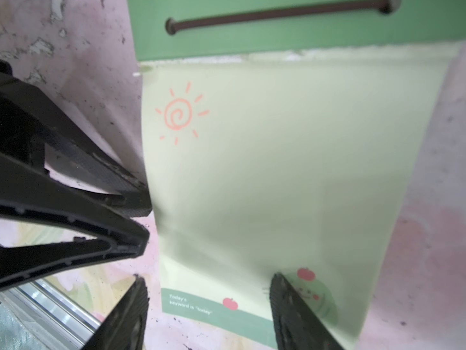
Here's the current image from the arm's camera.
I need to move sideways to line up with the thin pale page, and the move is 0.025 m right.
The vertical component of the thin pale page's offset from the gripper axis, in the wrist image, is 0.063 m up.
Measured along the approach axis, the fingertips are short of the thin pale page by 0.006 m.
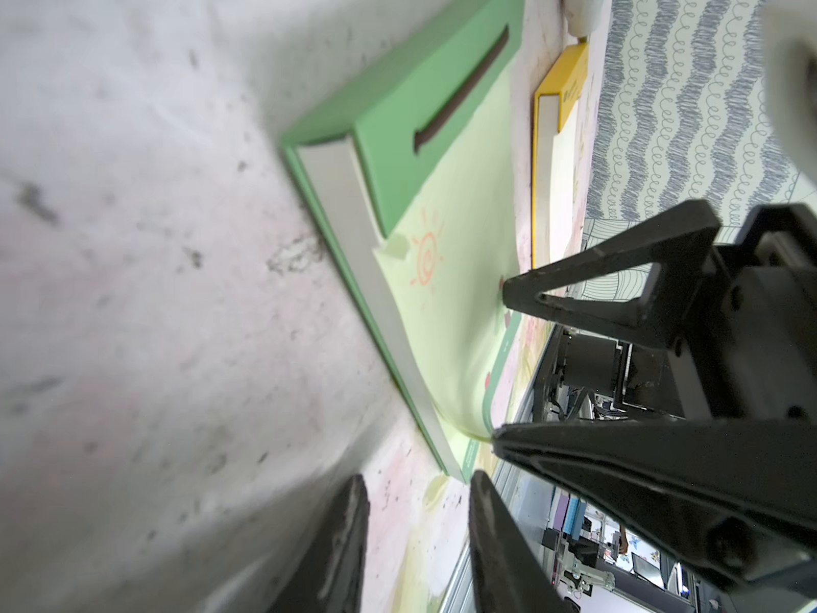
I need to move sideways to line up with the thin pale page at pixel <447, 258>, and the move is 0.008 m right.
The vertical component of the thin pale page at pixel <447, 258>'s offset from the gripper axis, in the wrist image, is 0.054 m up.
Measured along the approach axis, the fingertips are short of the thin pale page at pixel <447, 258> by 0.027 m.
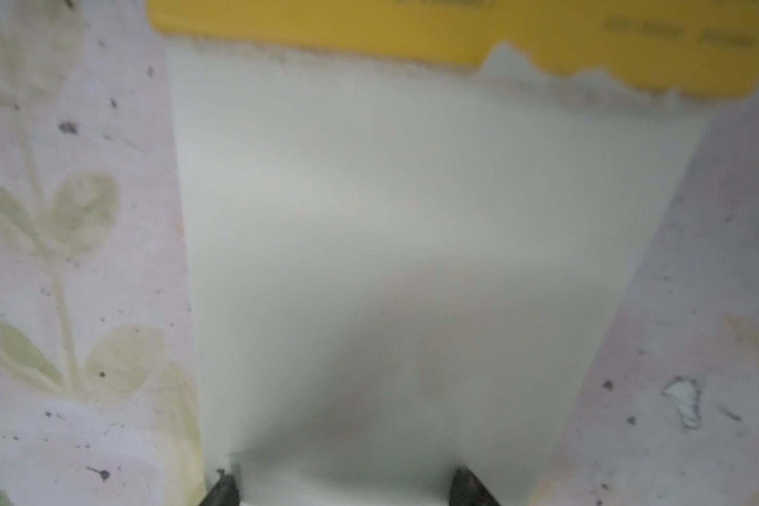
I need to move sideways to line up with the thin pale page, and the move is 0.017 m right.
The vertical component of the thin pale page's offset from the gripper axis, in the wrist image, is 0.068 m up.
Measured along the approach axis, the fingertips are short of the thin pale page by 0.013 m.
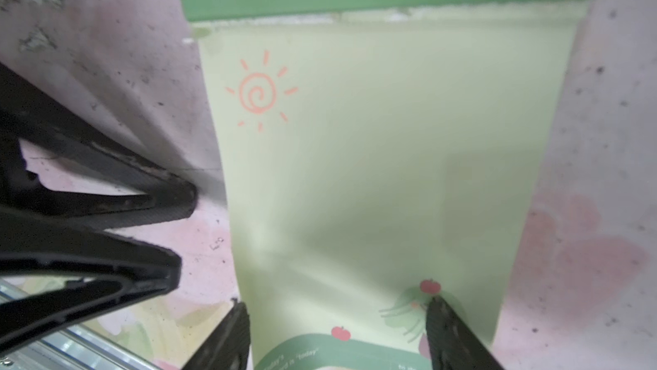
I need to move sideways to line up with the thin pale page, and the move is 0.012 m right.
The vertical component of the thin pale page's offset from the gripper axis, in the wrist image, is 0.065 m up.
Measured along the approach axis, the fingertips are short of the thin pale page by 0.008 m.
